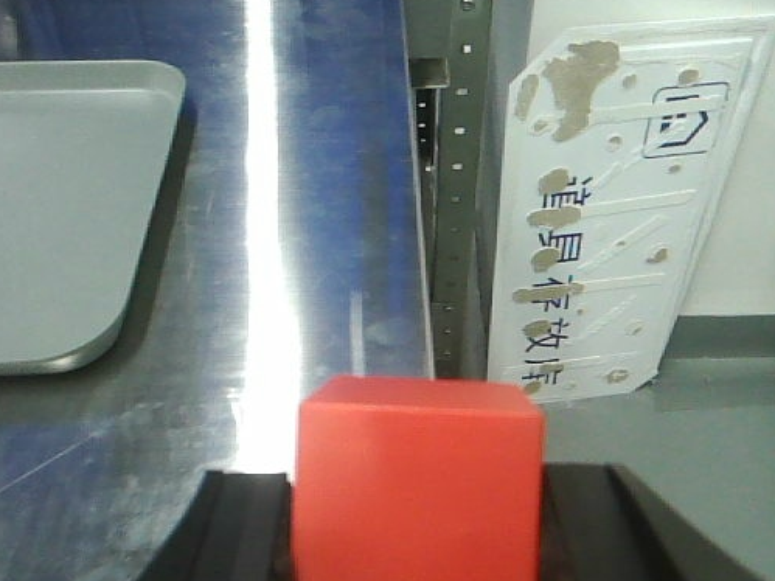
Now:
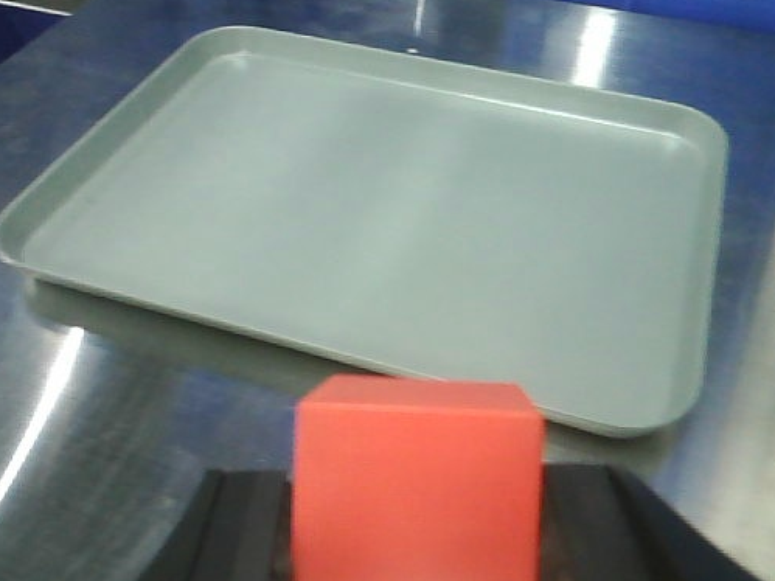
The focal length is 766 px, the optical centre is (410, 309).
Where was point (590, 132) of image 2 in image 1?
[72, 102]
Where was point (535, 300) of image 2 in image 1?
[5, 264]
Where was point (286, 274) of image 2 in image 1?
out of view
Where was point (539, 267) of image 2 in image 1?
[11, 234]
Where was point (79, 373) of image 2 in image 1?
out of view
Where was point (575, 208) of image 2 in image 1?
[52, 173]
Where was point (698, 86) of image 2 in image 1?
[187, 43]
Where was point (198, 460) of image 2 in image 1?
out of view
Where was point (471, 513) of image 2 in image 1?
moved
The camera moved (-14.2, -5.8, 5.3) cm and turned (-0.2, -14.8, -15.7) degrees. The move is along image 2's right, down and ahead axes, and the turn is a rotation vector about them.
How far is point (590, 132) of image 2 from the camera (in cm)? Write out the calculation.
Same point in image 1: (72, 102)
Lens distortion: small
Without the rotation = (72, 102) rotated by (0.2, 14.8, 15.7) degrees = (349, 60)
Parallax in x = 349 - 590 = -241 px
Pixels from centre = 349 - 410 = -61 px
Depth = (focal length · move right - pixels from centre · move ahead) / parallax = (766 · (-14.2) - (-61) · 5.3) / (-241) = (-10877.2 - (-323.3)) / (-241) = -10553.9 / (-241) = 43.8 cm
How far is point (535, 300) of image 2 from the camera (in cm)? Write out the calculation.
Same point in image 1: (5, 264)
Lens distortion: small
Without the rotation = (5, 264) rotated by (0.2, 14.8, 15.7) degrees = (254, 193)
Parallax in x = 254 - 535 = -281 px
Pixels from centre = 254 - 410 = -156 px
Depth = (focal length · move right - pixels from centre · move ahead) / parallax = (766 · (-14.2) - (-156) · 5.3) / (-281) = (-10877.2 - (-826.8)) / (-281) = -10050.4 / (-281) = 35.8 cm
